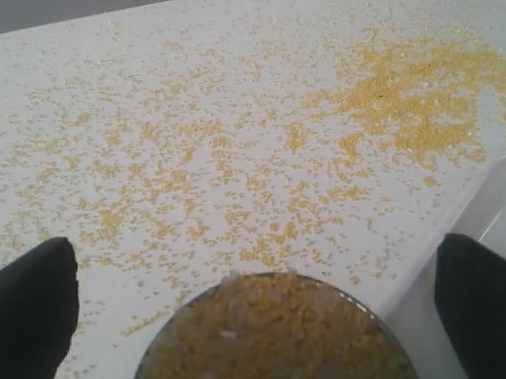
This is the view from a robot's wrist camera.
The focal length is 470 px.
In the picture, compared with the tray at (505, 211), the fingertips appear lower.
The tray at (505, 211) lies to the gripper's right.
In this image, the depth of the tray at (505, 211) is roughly 245 millimeters.
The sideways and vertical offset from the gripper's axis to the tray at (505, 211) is 129 millimeters to the right and 47 millimeters down.
